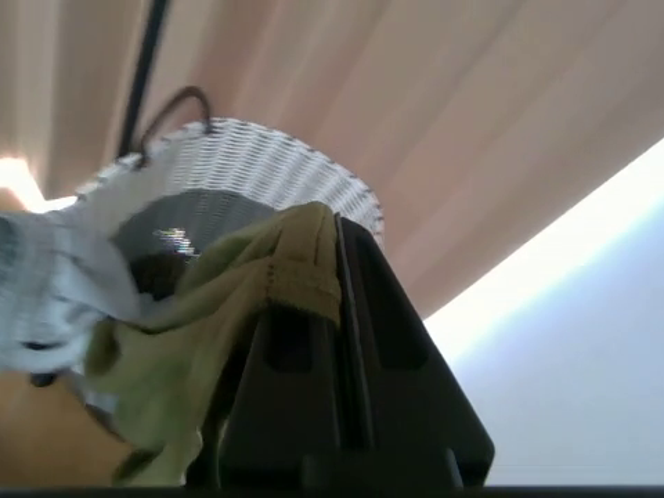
Input: camera to point (25, 161) distance pls
Output: 894 millimetres
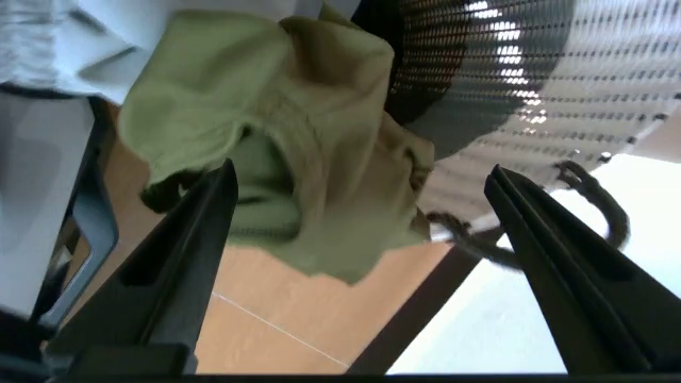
Input: camera to point (374, 212) distance pls
Output: 197 millimetres
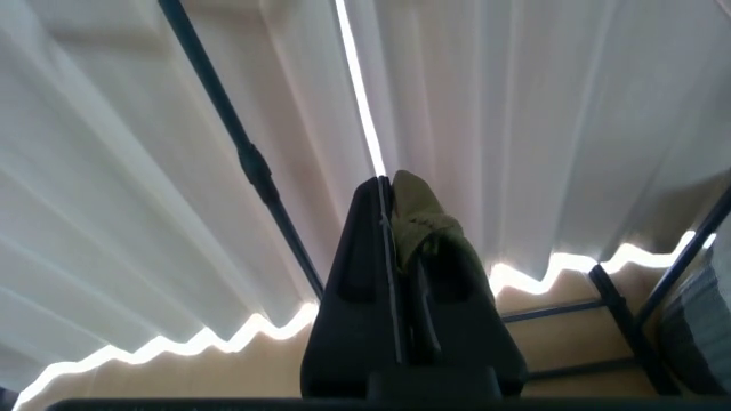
Input: camera to point (69, 196) distance pls
Output: 746 millimetres
